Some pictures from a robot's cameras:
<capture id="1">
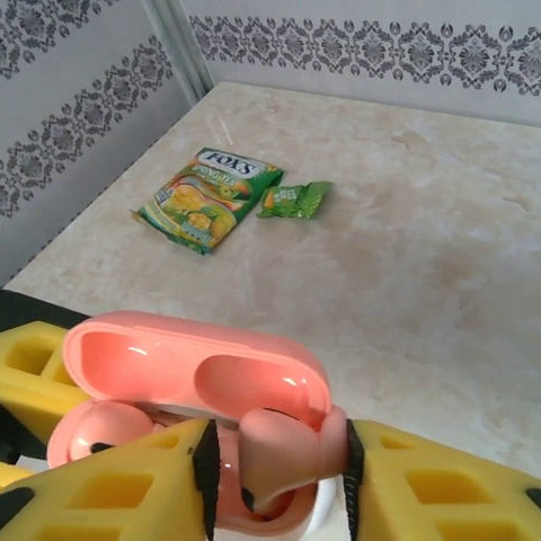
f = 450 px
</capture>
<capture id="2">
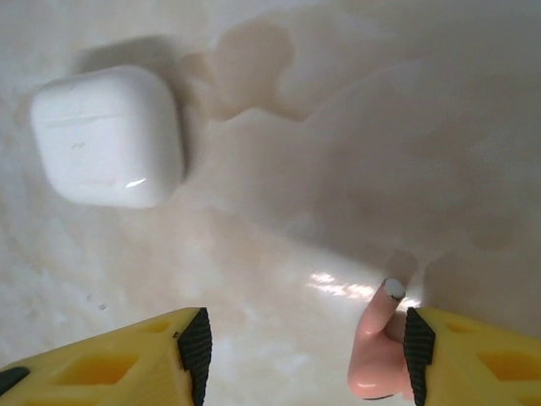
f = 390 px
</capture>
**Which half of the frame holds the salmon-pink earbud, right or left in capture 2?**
right

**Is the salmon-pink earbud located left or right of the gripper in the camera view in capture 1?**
left

